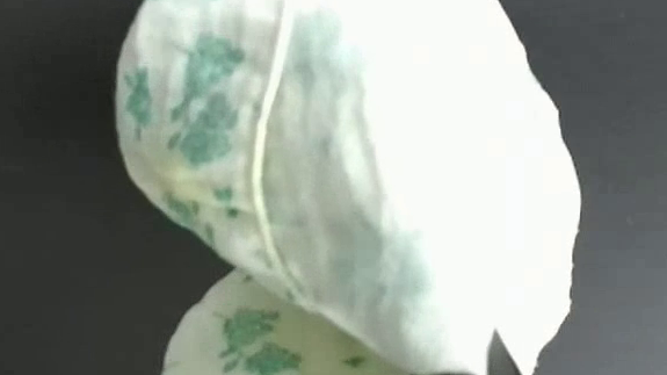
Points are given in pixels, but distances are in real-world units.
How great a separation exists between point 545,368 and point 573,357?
0.015m

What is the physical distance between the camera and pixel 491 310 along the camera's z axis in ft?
0.501

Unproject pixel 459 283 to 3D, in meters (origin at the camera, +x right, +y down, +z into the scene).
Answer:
(0.022, 0.017, 0.150)

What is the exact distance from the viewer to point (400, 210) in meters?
0.149

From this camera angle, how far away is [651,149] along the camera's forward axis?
37.2 centimetres

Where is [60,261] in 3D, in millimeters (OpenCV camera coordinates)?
(-112, 31, 346)

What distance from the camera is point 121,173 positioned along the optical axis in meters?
0.335

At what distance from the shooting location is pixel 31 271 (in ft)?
1.133

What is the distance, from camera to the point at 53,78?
12.37 inches

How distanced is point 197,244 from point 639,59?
194 millimetres

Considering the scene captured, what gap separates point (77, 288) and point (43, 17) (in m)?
0.112

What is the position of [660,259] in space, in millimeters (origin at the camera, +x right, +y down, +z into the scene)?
(151, 34, 398)

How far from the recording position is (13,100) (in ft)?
1.032

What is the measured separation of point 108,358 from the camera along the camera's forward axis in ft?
1.215

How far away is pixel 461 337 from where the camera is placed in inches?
5.97
